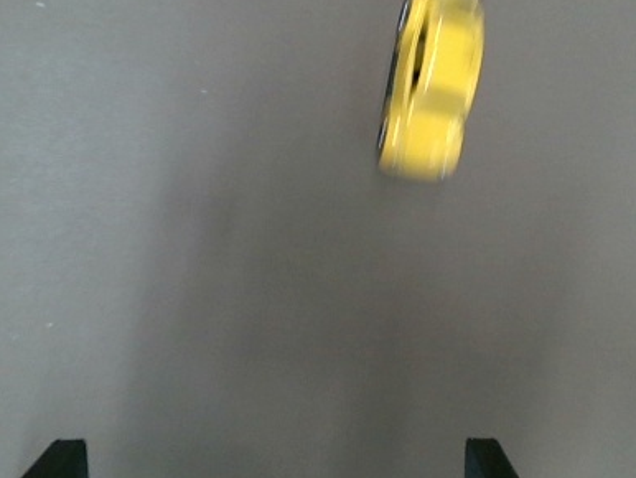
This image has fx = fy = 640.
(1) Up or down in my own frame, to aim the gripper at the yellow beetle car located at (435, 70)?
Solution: Up
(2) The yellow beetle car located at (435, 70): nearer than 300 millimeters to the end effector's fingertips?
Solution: Yes
